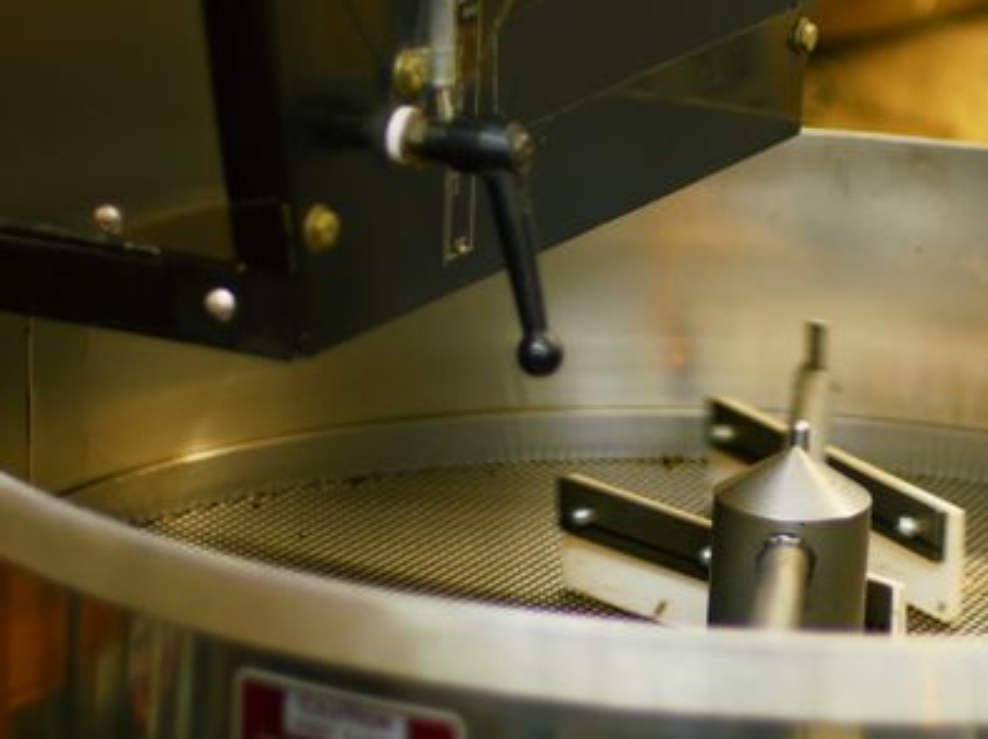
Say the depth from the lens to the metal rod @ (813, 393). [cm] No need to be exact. 289 cm
